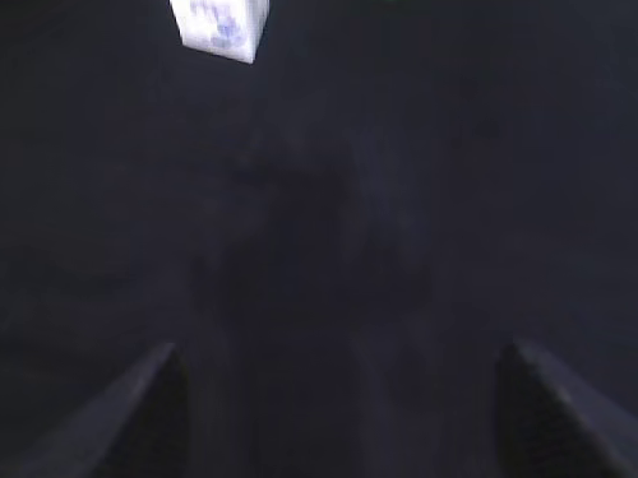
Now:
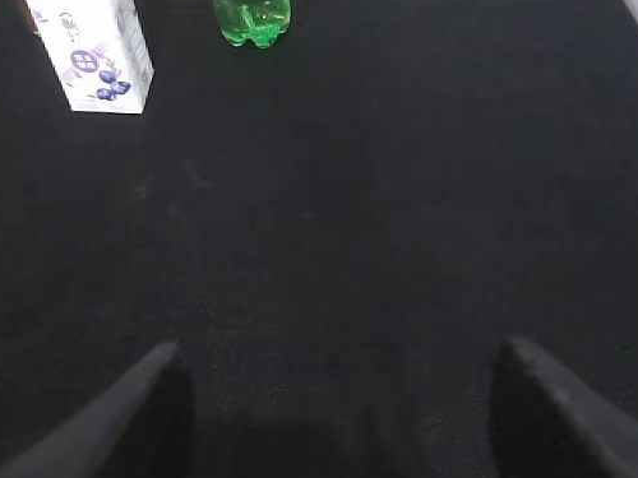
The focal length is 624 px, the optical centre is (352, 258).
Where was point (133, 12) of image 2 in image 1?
out of view
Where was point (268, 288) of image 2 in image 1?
[352, 299]
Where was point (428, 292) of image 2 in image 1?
[501, 335]
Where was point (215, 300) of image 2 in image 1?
[302, 301]
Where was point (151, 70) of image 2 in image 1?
[268, 6]
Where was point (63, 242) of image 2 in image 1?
[168, 208]
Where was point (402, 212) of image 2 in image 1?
[496, 238]
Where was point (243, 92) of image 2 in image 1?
[360, 50]
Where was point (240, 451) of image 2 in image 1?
[306, 456]
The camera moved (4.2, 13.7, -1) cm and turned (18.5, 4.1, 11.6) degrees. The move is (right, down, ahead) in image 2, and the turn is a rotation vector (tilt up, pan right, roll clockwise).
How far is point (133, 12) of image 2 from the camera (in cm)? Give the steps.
Match in image 1: out of view, so can't triangulate
Depth by eye ≈ 44.6 cm
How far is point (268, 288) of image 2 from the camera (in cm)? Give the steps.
Match in image 1: (352, 299)
Lens distortion: small
With the camera's turn undone = (352, 299) rotated by (-18.5, -4.1, -11.6) degrees = (336, 516)
Parallax in y = 516 - 288 = 228 px
Pixels from centre = 516 - 258 = 258 px
Depth = (focal length * move down - pixels from centre * move ahead) / parallax = (624 * 13.7 - 258 * (-1)) / 228 = (8548.8 - (-258)) / 228 = 8806.8 / 228 = 38.6 cm
